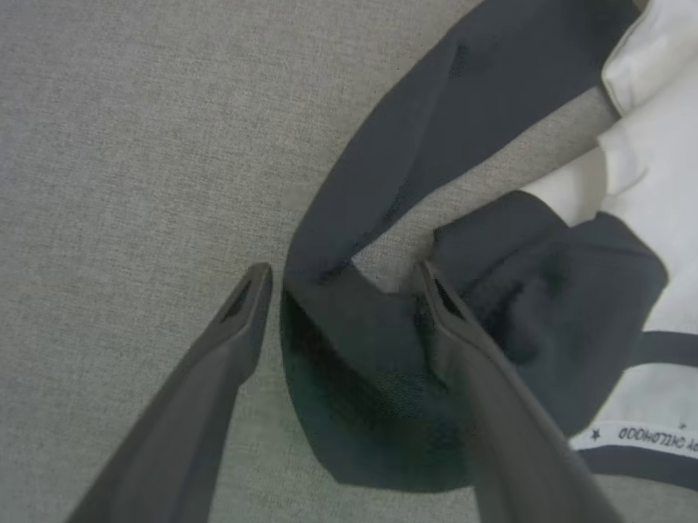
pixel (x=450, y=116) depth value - 145 mm.
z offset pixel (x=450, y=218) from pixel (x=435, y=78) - 24 mm.
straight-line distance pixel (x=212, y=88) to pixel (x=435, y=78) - 94 mm.
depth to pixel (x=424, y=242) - 147 mm.
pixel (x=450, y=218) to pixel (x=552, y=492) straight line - 110 mm.
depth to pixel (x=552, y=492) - 53 mm.
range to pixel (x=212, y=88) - 148 mm.
